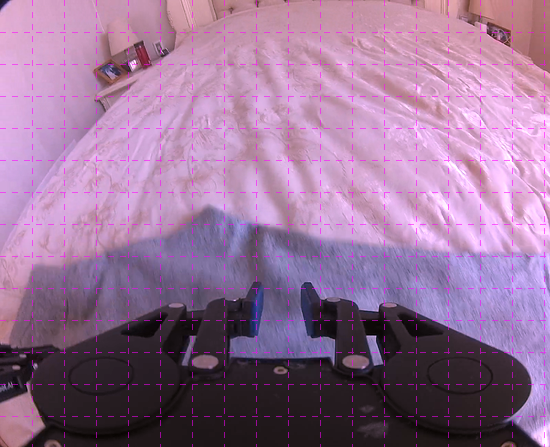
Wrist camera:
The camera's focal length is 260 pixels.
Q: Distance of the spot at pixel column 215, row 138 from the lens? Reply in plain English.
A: Looks like 34.9 cm.
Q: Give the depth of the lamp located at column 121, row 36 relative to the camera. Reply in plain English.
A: The lamp located at column 121, row 36 sits about 104.5 cm away.
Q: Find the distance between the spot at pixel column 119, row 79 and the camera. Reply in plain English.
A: 119.5 cm from the camera.
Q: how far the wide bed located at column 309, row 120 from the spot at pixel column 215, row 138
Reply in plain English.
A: Approximately 13.9 cm.
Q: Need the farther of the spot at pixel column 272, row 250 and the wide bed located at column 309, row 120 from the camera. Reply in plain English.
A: The wide bed located at column 309, row 120 is more distant.
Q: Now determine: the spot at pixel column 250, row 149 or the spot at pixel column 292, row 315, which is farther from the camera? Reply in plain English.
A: The spot at pixel column 250, row 149, I'd say.
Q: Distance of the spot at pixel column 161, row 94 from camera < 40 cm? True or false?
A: False.
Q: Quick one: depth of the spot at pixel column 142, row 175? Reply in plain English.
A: Estimated at 32.8 cm.
